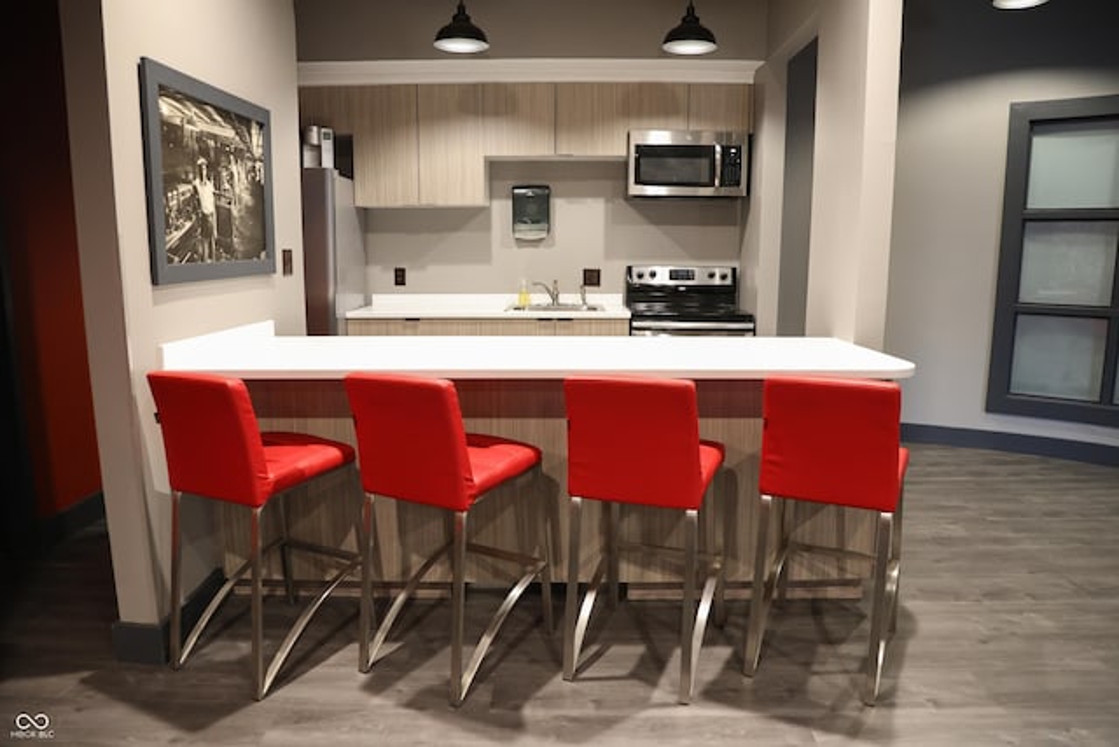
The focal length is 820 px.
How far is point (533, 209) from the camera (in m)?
5.355
